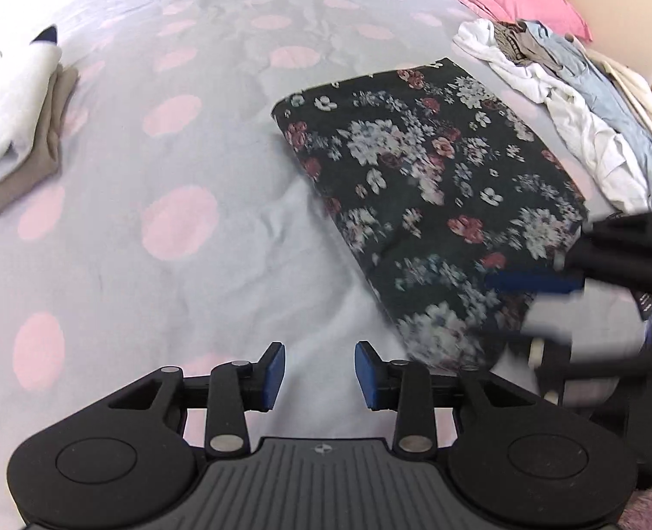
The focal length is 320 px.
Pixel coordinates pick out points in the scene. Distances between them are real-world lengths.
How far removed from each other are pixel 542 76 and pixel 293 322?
56.0cm

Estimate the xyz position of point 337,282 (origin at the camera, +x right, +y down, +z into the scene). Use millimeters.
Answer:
(9, 13, 252)

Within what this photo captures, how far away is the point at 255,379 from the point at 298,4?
2.159ft

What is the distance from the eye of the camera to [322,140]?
0.250 metres

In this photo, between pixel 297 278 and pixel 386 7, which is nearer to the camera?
pixel 297 278

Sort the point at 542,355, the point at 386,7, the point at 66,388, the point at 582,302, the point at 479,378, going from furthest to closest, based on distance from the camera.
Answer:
the point at 386,7, the point at 582,302, the point at 66,388, the point at 542,355, the point at 479,378

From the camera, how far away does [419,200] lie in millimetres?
240

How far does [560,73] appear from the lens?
0.371 metres

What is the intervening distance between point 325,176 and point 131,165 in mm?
200

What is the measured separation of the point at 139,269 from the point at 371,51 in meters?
0.432

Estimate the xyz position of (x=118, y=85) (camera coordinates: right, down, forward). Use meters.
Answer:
(-0.294, -0.259, 0.330)

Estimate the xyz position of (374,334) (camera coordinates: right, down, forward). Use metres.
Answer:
(0.037, 0.052, 0.237)

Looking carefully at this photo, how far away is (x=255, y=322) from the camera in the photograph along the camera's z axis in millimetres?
231

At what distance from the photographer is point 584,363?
108 millimetres

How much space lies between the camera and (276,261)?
9.90 inches

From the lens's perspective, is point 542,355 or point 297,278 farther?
point 297,278

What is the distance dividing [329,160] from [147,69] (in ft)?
1.134

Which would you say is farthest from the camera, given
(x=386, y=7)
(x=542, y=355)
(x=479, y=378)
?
(x=386, y=7)

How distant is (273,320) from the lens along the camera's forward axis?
235 millimetres

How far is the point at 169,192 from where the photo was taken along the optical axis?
26.1cm

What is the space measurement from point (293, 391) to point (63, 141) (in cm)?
40.6

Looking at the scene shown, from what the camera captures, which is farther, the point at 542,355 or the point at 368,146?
the point at 368,146

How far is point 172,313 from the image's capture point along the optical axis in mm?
220
